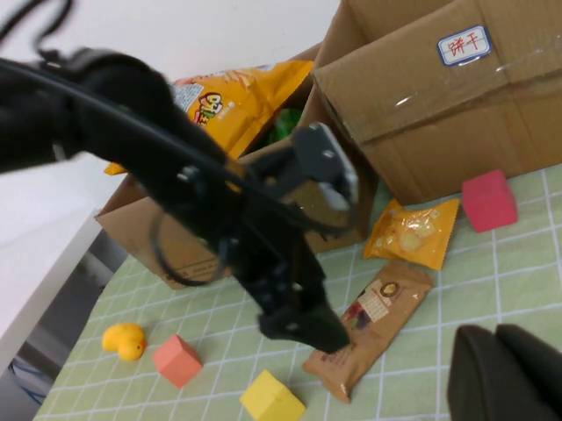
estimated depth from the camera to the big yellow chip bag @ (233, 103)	57 cm
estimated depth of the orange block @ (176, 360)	58 cm
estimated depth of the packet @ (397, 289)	49 cm
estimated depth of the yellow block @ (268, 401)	46 cm
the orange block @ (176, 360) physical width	5 cm
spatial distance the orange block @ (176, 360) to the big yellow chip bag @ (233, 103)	28 cm
